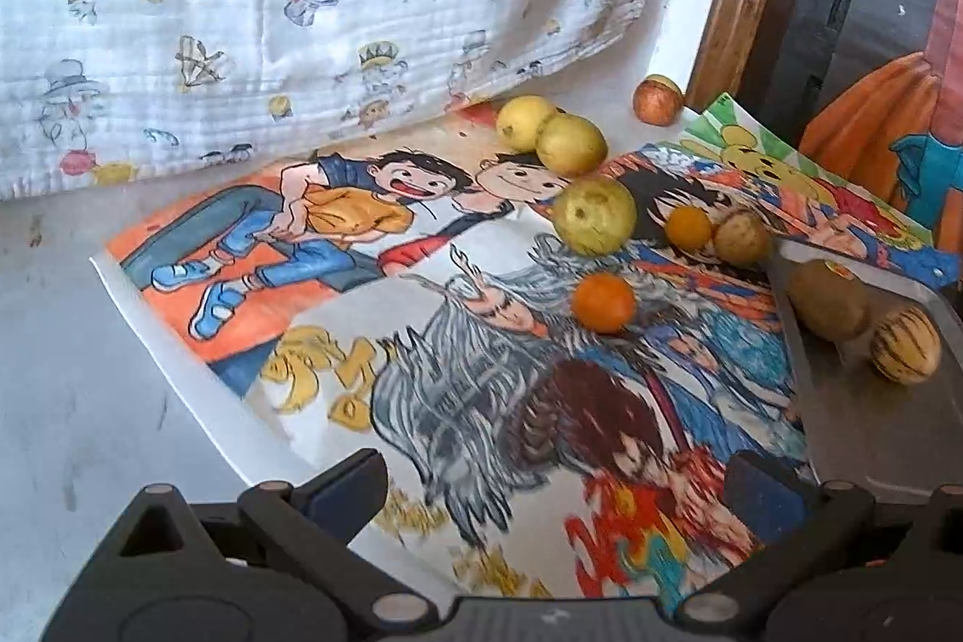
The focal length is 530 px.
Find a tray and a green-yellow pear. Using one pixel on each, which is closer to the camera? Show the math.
Tray: pixel (902, 437), depth ≈ 26.1 cm
Green-yellow pear: pixel (595, 216), depth ≈ 30.7 cm
Comparison: 26.1 < 30.7
Closer to the camera: tray
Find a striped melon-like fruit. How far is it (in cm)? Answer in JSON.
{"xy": [907, 342], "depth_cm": 27.4}
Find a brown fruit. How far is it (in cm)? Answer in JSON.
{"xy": [743, 237], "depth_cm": 35.6}
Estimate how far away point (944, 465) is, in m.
0.247
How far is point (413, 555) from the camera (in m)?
0.146
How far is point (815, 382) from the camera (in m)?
0.288
